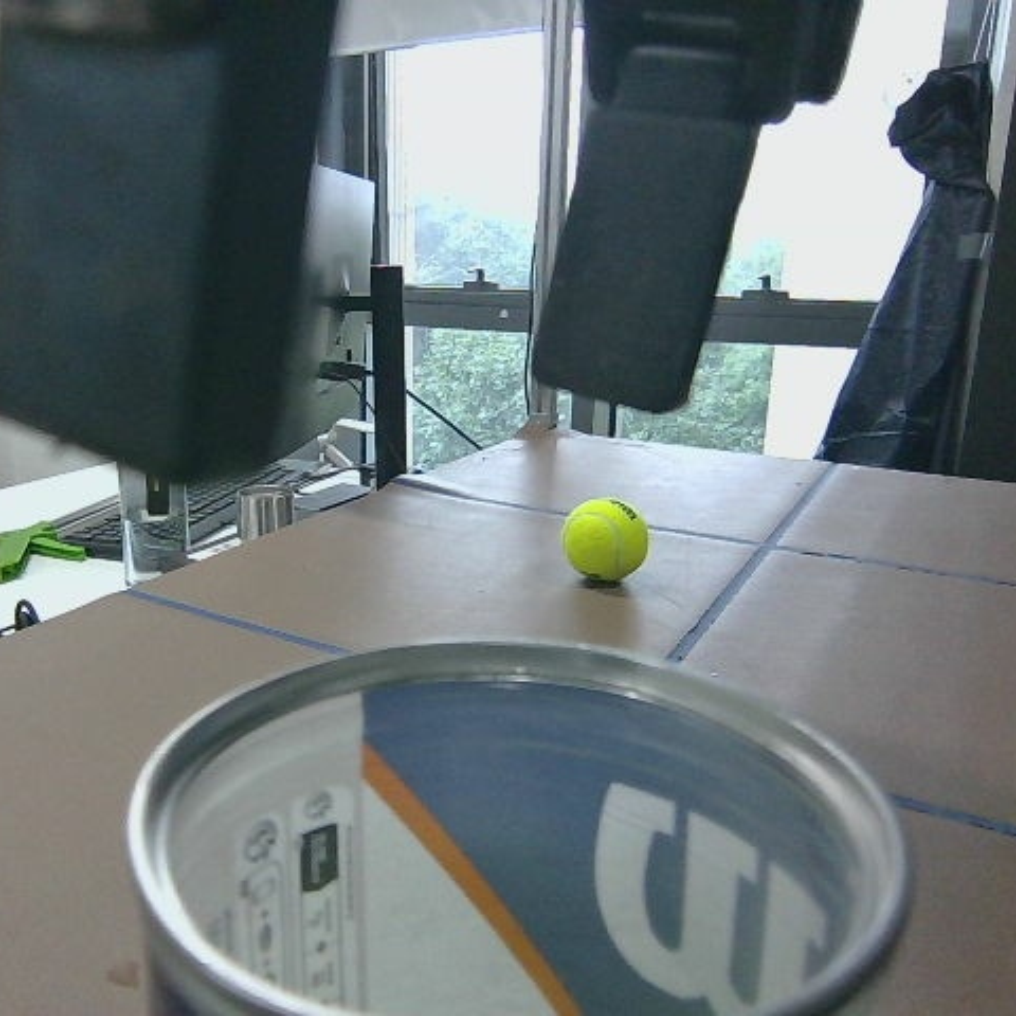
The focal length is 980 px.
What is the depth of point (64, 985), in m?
0.361
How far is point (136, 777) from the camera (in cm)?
50.1
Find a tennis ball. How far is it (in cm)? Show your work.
Location: (606, 538)
Edges: (574, 509), (634, 568)
Size in pixels = sqrt((634 - 574)**2 + (568 - 509)**2) = 84 px
Real size ~ 6.6 cm
Depth = focal length * real size / size in pixels = 980 * 6.6 / 84 = 77.0 cm
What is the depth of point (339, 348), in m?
1.246
